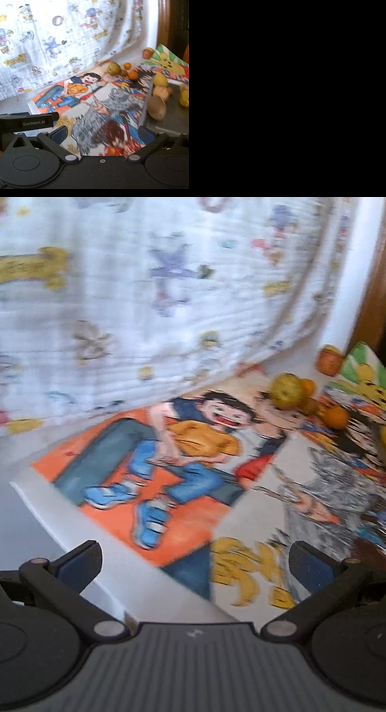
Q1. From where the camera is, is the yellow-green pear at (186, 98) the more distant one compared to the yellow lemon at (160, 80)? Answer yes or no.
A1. No

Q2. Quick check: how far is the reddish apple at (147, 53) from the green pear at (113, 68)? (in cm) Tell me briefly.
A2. Somewhere around 30.4 cm.

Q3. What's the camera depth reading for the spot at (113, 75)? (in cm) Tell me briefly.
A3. The camera is 44.5 cm from the spot at (113, 75).

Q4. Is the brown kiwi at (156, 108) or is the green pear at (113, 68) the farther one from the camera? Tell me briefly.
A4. The green pear is further.

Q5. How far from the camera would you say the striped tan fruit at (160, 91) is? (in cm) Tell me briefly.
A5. Its depth is about 27.7 cm.

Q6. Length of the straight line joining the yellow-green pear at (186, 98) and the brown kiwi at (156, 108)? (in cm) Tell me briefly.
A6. roughly 12.6 cm

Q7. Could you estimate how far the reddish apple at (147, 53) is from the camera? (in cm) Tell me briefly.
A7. 55.1 cm.

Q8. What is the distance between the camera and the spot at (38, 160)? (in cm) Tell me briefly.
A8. It's 4.6 cm away.

